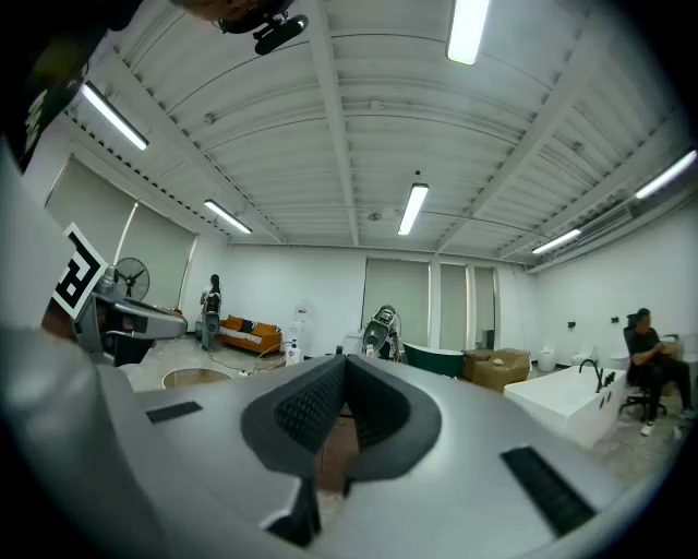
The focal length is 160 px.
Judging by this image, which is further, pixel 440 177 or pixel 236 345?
pixel 236 345

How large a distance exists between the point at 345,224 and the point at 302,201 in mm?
974

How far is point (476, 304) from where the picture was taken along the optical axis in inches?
129.78

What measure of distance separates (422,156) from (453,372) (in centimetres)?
348.9

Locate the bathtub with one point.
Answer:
(562, 399)

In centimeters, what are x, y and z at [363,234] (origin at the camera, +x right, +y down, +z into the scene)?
(29.2, -92.5, 350.4)

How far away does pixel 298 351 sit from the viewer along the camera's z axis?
3.297ft

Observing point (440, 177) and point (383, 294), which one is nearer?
point (440, 177)

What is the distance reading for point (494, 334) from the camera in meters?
3.187

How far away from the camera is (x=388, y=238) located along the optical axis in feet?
11.783

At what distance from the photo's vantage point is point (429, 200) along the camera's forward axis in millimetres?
2187

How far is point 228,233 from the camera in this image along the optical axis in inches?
153.79

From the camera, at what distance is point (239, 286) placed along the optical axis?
3.902 metres

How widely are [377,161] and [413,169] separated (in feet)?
1.476

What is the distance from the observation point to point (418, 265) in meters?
3.769

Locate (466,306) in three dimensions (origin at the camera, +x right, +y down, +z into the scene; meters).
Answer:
(2.771, 0.708, 3.429)

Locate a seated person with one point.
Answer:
(646, 361)

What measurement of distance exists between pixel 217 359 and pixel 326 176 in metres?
3.416
